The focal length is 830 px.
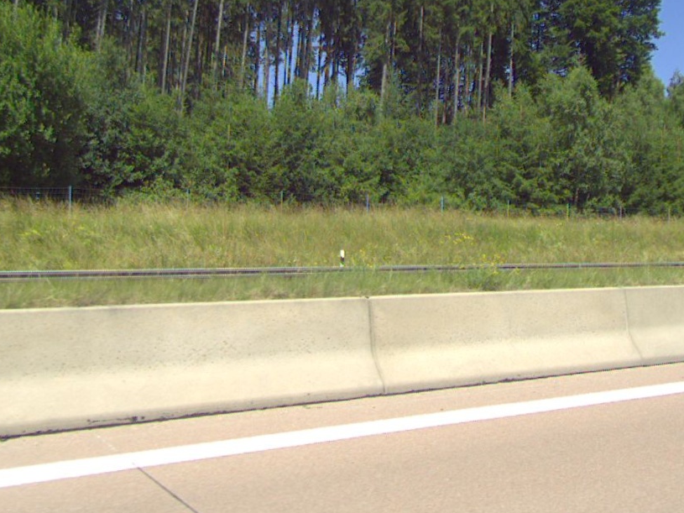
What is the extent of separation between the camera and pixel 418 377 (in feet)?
24.9

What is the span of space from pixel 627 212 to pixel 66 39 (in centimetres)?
3496

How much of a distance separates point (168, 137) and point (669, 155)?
1578 inches

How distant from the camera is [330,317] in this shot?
729 cm

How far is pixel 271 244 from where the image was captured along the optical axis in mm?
31706

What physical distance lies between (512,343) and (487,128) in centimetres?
5042

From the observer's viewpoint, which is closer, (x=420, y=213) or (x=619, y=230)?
(x=420, y=213)

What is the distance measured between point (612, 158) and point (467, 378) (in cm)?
5221

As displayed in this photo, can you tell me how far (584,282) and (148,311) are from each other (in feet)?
16.5

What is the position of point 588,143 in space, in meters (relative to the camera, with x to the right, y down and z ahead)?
(16.75, -7.45, 57.53)

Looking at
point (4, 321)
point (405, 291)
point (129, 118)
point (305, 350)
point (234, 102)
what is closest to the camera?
point (4, 321)

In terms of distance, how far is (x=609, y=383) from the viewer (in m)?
7.73

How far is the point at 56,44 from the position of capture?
34.8 meters

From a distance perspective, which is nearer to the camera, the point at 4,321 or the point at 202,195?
the point at 4,321

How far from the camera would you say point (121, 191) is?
1491 inches

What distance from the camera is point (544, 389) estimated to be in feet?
23.9

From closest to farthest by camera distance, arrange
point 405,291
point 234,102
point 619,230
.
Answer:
point 405,291 → point 234,102 → point 619,230

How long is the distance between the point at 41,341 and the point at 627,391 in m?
4.93

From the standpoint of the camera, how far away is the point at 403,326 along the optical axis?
7.74 metres

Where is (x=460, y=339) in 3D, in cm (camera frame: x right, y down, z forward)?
(112, 76, 806)

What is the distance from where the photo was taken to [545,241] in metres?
41.8

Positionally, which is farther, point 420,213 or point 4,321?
point 420,213

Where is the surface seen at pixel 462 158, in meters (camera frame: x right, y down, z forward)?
(7.88, -6.23, 54.92)
